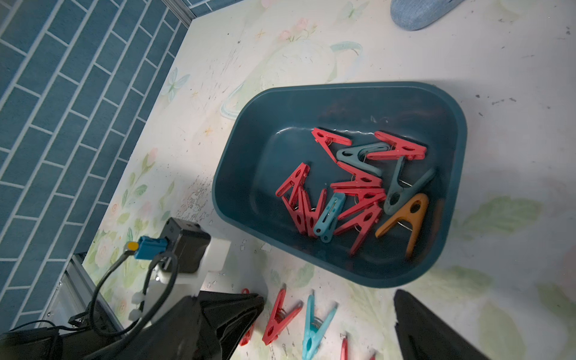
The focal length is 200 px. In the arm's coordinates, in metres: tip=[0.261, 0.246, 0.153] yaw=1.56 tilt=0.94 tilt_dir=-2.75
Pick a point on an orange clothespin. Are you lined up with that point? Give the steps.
Orange clothespin: pixel (418, 218)
Where the gripper would land, going straight down: (355, 286)
Gap right in the image ≈ 0.067 m
Gap up in the image ≈ 0.058 m
Image right, in the arm's axes = (cos(yaw), sin(yaw)) = (cos(1.56), sin(1.56)) = (0.011, 1.000)
Image up, in the arm's axes = (-sin(yaw), cos(yaw)) = (-1.000, 0.011)
Move = gap right * image right + gap up * image up = 0.067 * (0.011, 1.000) + 0.058 * (-1.000, 0.011) = (-0.057, 0.068) m
New position = tip + move = (0.261, 0.246) + (-0.057, 0.068) = (0.204, 0.314) m
Distance to move = sqrt((-0.057)^2 + 0.068^2) = 0.089 m
Lined up (within 0.02 m)? 0.089 >= 0.02, so no
